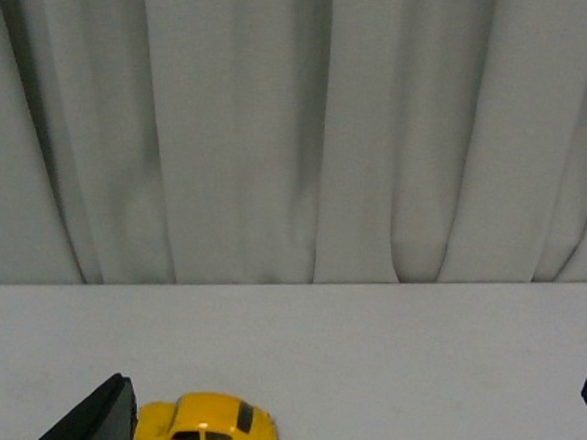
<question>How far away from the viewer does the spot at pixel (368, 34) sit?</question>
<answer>roughly 40.8 centimetres</answer>
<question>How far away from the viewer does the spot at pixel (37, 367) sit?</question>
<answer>roughly 48.4 centimetres</answer>
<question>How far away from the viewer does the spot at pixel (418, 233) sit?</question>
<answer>roughly 52.2 centimetres</answer>
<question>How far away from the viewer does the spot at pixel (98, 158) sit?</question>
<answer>roughly 47.6 centimetres</answer>
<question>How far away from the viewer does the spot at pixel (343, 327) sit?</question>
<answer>roughly 53.5 centimetres</answer>
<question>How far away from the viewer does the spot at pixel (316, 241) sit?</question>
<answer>roughly 51.8 centimetres</answer>
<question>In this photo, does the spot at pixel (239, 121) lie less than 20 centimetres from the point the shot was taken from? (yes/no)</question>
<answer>no</answer>
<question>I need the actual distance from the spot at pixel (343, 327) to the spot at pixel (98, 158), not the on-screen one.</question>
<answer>roughly 27.0 centimetres</answer>
